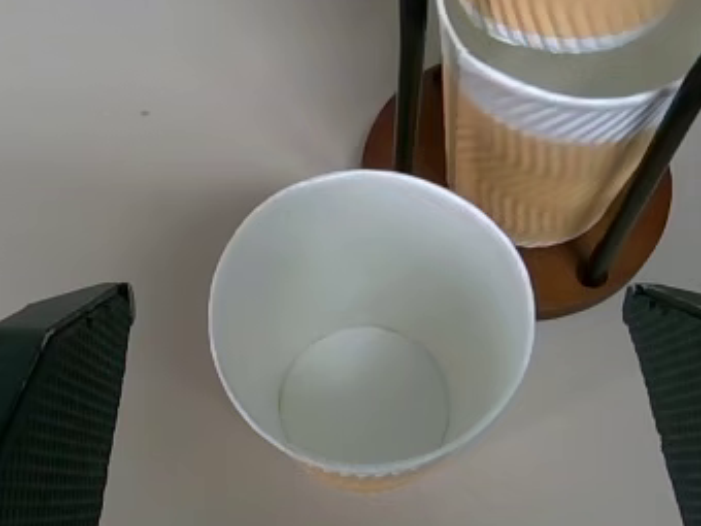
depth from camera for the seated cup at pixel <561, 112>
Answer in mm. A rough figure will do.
199
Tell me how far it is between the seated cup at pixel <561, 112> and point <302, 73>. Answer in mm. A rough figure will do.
144
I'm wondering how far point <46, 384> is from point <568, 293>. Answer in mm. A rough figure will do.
219
